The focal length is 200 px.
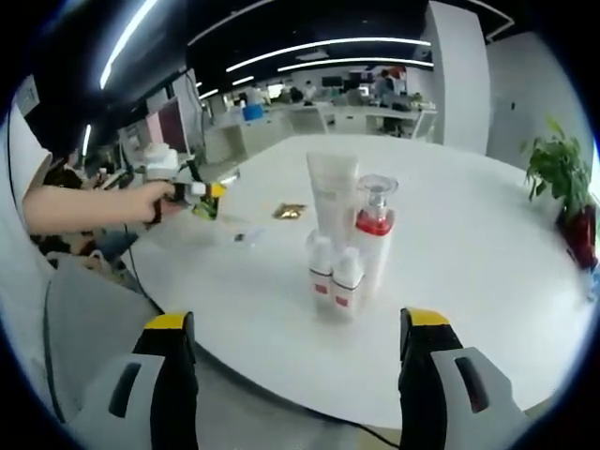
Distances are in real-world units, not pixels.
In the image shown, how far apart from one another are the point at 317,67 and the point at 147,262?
516.6 cm

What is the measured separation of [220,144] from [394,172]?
3.396 metres

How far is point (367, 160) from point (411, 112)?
2.484 meters

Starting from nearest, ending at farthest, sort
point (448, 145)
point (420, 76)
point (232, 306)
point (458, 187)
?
1. point (232, 306)
2. point (458, 187)
3. point (448, 145)
4. point (420, 76)

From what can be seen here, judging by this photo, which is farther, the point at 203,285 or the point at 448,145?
the point at 448,145

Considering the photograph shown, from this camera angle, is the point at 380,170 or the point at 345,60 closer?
the point at 380,170

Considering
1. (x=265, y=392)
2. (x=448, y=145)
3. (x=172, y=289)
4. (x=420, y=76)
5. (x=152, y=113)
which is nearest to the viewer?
(x=265, y=392)

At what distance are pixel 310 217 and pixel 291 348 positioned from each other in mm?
282

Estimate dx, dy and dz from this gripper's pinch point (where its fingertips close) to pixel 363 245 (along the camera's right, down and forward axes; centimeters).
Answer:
(6.0, -3.5, 7.5)

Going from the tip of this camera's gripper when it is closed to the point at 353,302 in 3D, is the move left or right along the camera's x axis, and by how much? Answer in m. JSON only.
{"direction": "right", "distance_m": 0.053}

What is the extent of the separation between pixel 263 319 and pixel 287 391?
0.111 m

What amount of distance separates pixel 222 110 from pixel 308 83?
2.218 m

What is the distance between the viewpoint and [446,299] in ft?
0.720

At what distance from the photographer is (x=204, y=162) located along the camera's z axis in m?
3.332

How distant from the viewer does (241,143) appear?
322.0 cm

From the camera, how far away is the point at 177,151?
0.630 metres

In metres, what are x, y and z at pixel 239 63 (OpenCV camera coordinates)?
(-1.364, -3.884, 3.419)

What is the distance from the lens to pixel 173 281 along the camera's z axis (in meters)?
0.334

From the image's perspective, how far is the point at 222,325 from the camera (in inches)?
9.96

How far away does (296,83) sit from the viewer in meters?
3.993

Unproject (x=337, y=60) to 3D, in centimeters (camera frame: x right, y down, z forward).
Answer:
(95.7, -392.2, 342.8)

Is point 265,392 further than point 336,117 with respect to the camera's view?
No

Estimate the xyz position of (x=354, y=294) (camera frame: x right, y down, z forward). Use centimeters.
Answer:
(6.2, 7.3, 19.6)

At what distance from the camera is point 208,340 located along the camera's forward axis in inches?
9.16

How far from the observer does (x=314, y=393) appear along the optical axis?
0.541 feet

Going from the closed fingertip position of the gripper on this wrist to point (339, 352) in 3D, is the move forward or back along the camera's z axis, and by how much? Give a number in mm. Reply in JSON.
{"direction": "forward", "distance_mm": 76}

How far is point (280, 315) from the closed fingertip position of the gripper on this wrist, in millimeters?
154
